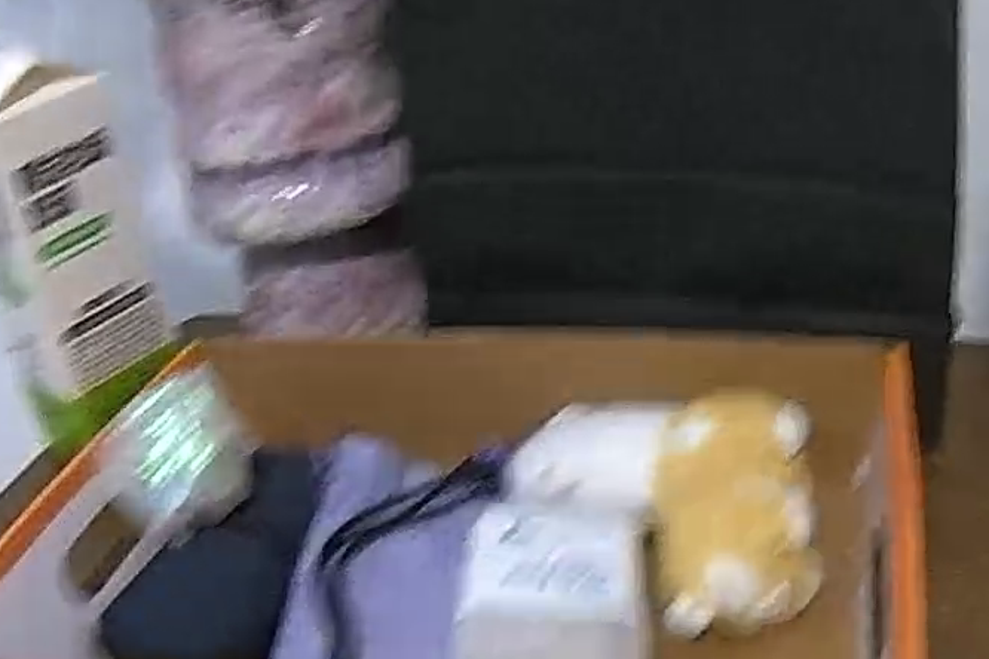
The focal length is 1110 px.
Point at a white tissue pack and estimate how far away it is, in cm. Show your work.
Location: (556, 613)
Endpoints: (453, 615), (652, 625)
Apparent size = √((652 - 453)² + (625 - 615)²) = 199 px
Actual size ≈ 6.5 cm
Depth = focal length × actual size / apparent size = 1110 × 6.5 / 199 = 36.3 cm
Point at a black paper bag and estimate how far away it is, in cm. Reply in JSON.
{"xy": [674, 27], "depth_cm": 43.0}
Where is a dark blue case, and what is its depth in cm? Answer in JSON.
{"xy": [199, 598], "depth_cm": 39.1}
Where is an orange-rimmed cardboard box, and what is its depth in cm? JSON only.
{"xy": [897, 561], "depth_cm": 32.7}
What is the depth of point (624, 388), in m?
0.461
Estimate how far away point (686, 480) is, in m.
0.403
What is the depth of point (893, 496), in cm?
35.4
